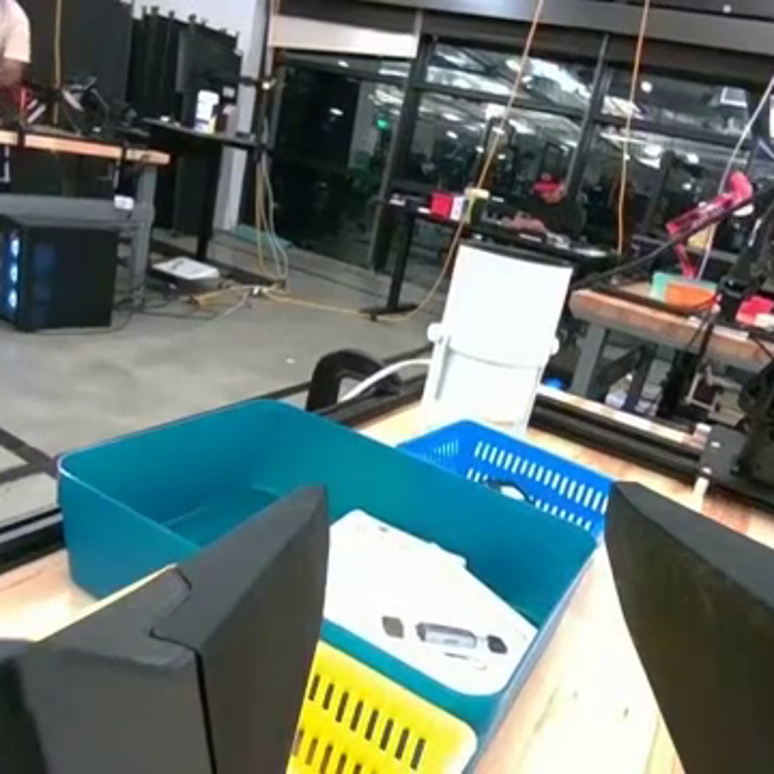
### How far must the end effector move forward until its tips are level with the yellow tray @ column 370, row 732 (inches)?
Approx. 4.5 inches.

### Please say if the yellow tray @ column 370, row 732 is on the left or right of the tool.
I'd say left.

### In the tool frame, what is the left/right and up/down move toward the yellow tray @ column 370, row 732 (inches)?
You'd move 1.0 inches left and 6.4 inches down.

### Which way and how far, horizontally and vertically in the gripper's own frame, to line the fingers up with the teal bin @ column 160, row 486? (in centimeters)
It's 16.6 centimeters left and 14.5 centimeters down.

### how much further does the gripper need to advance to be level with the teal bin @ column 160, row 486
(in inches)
Something like 11.3 inches.

